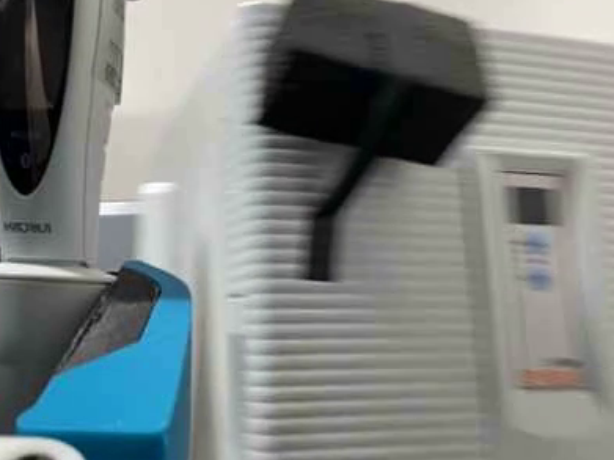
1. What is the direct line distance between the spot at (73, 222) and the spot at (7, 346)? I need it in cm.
2.5
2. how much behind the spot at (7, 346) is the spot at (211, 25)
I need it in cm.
107.1
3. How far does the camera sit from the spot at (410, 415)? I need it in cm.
34.5
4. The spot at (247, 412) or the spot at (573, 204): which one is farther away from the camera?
spot at (573, 204)
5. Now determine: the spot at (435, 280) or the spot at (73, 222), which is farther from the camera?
spot at (435, 280)
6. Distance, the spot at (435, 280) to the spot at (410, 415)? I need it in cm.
6.9
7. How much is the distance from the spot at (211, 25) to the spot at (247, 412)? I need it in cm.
97.4
